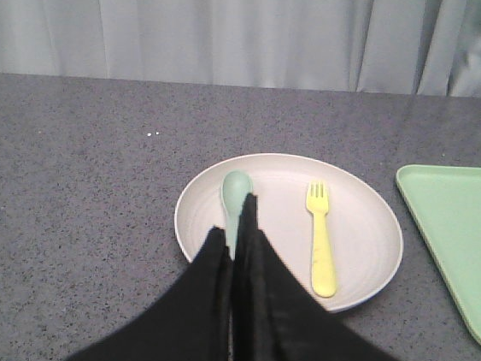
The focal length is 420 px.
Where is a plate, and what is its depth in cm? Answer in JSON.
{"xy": [366, 238], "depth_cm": 43.7}
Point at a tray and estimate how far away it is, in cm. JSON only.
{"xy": [460, 207], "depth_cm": 49.3}
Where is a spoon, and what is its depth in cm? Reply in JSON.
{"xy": [237, 186], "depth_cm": 47.0}
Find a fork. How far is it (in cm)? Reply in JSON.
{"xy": [324, 281], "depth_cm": 38.3}
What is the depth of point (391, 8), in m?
0.66
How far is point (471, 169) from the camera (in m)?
0.54
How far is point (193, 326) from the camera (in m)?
0.07
